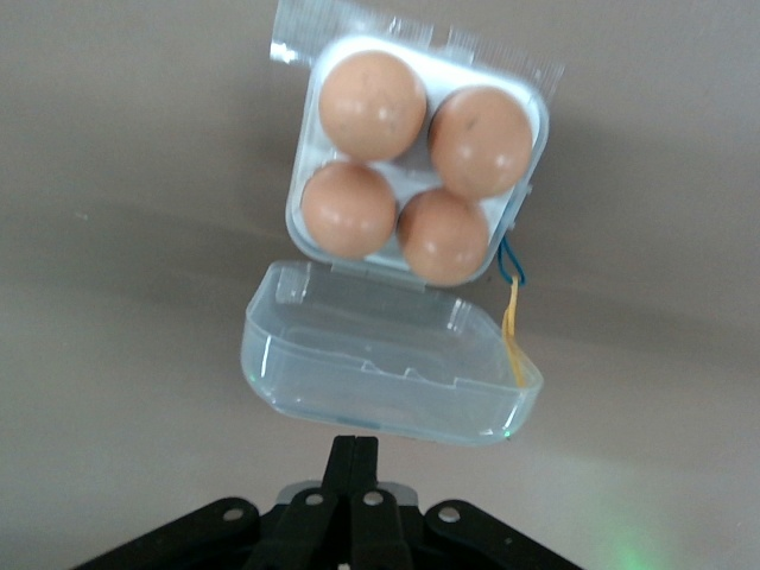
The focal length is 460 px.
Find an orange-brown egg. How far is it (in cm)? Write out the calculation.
Location: (373, 106)
Endpoints: (334, 145), (410, 69)
Apparent size = sqrt((410 - 334)^2 + (145 - 69)^2) = 107 px
True size ≈ 4.3 cm
Depth = focal length * true size / apparent size = 460 * 4.3 / 107 = 18.5 cm
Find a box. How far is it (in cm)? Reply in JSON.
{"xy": [536, 120], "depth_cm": 21.6}
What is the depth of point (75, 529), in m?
0.40
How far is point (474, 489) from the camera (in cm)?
39.5
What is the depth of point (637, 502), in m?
0.42
